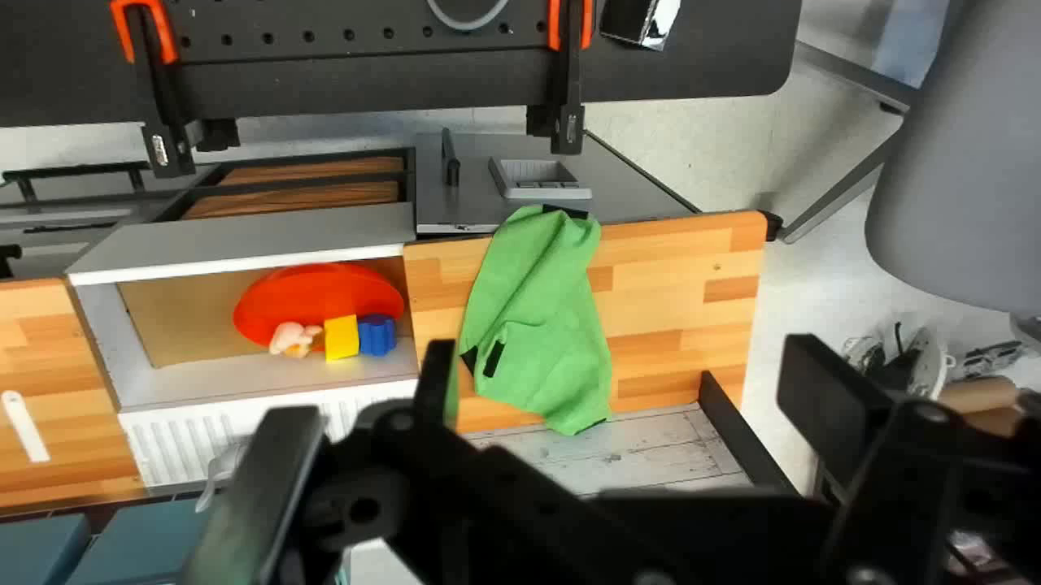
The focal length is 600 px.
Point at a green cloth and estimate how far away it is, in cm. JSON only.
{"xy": [541, 349], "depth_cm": 65.4}
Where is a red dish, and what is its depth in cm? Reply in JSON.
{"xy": [301, 292], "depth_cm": 66.1}
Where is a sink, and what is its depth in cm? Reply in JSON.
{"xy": [203, 385], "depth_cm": 68.9}
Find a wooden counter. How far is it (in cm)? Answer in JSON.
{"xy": [675, 309], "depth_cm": 66.9}
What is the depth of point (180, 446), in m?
0.67
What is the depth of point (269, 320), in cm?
68.7
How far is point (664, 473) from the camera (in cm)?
62.3
